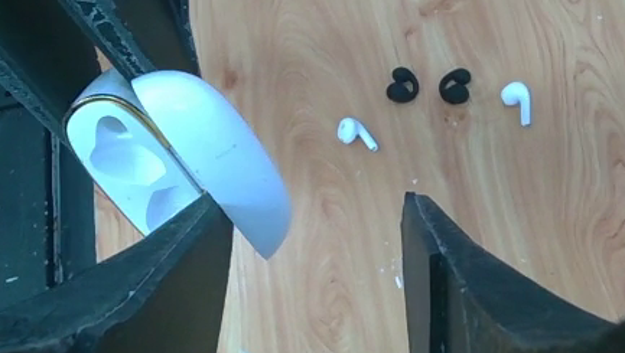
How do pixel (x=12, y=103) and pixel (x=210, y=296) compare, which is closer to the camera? Pixel (x=210, y=296).
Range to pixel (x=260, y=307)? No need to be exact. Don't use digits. Forty-three centimetres.
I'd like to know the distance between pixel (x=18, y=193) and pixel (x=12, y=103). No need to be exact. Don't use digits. Seven centimetres.
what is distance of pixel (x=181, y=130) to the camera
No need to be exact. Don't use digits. Thirteen centimetres.
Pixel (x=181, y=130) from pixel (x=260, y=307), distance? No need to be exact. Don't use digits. Thirty-one centimetres.
